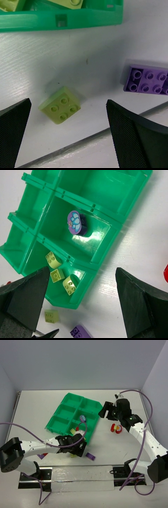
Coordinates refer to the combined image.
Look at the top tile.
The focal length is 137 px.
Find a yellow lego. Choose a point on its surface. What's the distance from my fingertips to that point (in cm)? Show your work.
Where the fingertips would meet: pixel (67, 101), depth ≈ 14.9 cm
Yellow lego: pixel (61, 109), depth ≈ 16.9 cm
Forward = object depth − fingertip depth = 16.9 − 14.9 = 2.0 cm
Right of the fingertips ≈ -0.9 cm
Down from the fingertips ≈ 1.3 cm
Straight-line distance = √(forward² + right² + down²) = √(2.0² + (-0.9)² + 1.3²) = 2.5 cm
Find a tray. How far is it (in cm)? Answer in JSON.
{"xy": [31, 21], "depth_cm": 7.6}
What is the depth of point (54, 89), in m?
0.178
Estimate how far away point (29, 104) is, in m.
0.152
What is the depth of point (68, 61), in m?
0.166
